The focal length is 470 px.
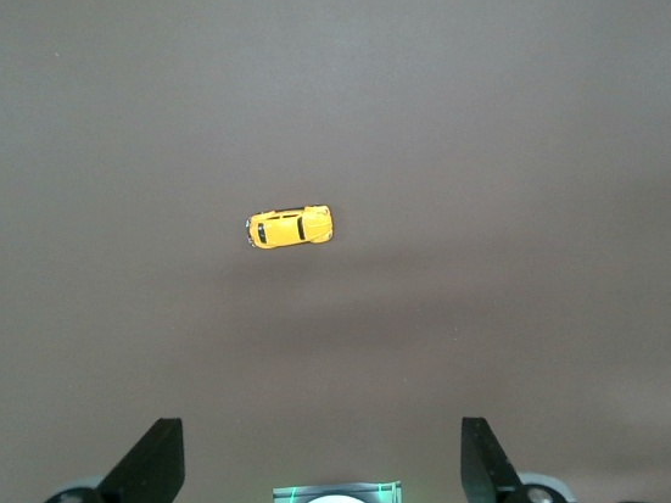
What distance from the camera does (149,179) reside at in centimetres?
61.3

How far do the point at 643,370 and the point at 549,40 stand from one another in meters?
0.479

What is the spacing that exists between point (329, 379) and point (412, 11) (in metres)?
0.495

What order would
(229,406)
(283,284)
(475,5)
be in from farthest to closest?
(229,406)
(283,284)
(475,5)

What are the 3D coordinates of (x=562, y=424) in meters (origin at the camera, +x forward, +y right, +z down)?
(0.686, 0.336, 0.257)

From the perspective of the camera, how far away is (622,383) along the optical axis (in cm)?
66.8

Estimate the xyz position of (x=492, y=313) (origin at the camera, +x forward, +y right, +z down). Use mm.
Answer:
(647, 218, 86)

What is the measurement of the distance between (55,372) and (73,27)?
0.462m

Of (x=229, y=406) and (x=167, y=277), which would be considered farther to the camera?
(x=229, y=406)

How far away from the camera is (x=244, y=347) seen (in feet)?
2.189

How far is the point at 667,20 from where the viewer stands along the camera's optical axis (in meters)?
0.552

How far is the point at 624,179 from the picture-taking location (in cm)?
59.9

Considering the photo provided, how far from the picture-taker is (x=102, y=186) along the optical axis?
61.7cm

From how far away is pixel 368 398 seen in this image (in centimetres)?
68.2

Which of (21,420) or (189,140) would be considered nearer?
(189,140)

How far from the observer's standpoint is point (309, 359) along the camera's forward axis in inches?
26.38

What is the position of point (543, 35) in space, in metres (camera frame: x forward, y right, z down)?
(0.559, 0.254, -0.263)

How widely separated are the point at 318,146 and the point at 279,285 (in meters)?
0.192

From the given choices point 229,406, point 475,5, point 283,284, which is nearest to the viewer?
point 475,5

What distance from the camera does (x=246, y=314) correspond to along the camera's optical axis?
2.151 feet

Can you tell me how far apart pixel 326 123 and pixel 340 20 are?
0.122 meters

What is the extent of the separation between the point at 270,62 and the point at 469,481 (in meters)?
0.543
